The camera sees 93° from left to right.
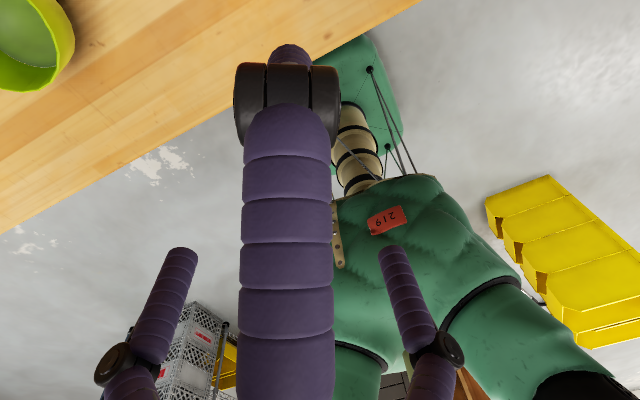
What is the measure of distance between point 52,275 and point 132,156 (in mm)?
2199

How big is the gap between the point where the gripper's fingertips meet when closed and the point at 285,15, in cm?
32.7

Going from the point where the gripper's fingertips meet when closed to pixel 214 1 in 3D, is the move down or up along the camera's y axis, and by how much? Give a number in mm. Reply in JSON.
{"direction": "up", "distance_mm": 233}

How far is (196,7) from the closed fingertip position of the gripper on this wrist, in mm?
346

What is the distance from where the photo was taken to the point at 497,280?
1.501 ft

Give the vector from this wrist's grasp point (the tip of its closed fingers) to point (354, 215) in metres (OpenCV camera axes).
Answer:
(0.078, 0.026, 0.449)

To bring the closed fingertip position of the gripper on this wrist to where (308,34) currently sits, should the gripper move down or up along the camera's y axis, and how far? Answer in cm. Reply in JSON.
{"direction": "up", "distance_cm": 21.0}

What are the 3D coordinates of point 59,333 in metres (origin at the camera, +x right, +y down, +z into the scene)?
(-2.079, 1.065, 2.445)

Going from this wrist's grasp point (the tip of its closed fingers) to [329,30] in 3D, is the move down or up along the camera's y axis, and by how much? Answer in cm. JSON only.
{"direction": "up", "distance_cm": 21.4}

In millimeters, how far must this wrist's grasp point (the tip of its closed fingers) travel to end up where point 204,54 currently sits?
345

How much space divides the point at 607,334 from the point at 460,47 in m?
1.560

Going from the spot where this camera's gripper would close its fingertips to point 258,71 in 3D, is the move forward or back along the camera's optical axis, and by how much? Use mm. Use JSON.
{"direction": "back", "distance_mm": 86}

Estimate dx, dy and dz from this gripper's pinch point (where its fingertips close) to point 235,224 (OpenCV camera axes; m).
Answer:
(-0.495, 0.144, 1.709)

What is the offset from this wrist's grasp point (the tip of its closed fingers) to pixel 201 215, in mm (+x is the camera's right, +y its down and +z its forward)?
(-675, 87, 1646)

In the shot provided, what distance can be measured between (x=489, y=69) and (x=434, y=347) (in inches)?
61.93

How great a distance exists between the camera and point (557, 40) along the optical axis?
4.285 ft

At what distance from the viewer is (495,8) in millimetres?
1213

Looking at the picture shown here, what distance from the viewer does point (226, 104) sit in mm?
432

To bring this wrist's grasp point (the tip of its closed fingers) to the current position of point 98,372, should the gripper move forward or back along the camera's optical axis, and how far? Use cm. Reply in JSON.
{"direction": "back", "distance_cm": 3.0}

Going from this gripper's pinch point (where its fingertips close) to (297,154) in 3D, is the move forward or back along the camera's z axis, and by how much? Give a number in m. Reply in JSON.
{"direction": "back", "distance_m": 0.089}
